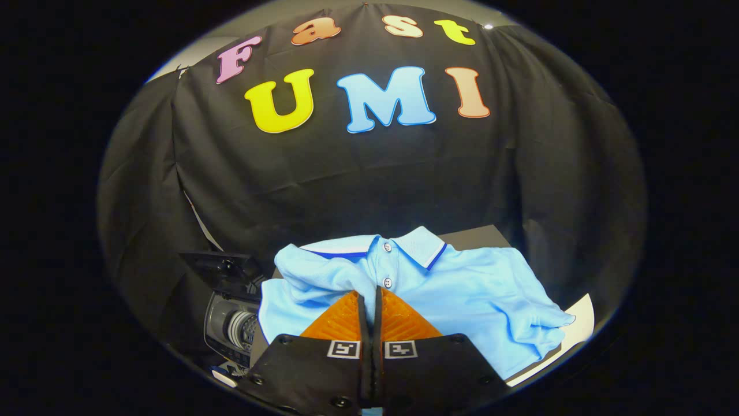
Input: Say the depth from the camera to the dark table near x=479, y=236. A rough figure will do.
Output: That's 32 cm.
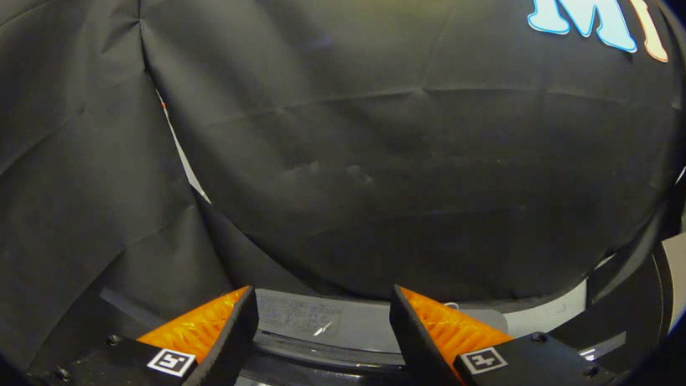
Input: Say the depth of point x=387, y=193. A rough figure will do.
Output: That's 72 cm.
